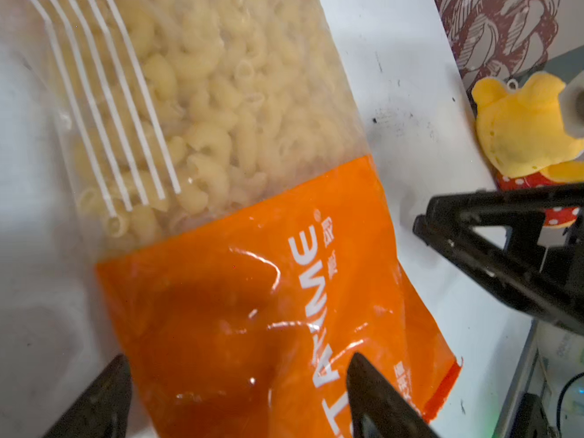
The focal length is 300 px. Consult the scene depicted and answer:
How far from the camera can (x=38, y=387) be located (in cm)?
9.2

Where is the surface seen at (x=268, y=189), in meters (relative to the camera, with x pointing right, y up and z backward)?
(-0.010, 0.012, -0.122)

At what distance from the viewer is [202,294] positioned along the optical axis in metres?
0.10

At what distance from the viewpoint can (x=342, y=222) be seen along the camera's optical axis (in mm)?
148

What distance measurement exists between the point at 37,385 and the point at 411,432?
0.11 metres

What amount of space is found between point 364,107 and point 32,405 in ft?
0.90

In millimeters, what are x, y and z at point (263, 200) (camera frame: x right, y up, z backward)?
(-12, 7, -119)

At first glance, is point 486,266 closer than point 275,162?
No

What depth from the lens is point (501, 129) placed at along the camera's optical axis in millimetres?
406

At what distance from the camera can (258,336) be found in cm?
11.1

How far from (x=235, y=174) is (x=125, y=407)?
0.08 meters

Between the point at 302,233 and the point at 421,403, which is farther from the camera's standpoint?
the point at 421,403

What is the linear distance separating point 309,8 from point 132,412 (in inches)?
8.20

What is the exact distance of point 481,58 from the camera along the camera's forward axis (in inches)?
19.77

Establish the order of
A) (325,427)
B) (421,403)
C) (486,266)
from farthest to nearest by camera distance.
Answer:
(421,403)
(486,266)
(325,427)

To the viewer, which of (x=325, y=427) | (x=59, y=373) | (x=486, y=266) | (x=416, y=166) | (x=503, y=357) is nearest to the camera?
(x=59, y=373)

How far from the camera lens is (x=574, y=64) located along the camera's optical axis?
0.45 m

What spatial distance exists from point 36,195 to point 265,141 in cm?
9.2

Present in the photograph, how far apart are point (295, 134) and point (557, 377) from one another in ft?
1.55

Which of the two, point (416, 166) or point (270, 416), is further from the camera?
point (416, 166)

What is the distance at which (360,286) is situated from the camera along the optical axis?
153mm

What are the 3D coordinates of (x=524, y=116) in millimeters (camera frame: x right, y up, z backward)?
(255, 110, -382)

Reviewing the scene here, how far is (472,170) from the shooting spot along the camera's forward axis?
1.360ft
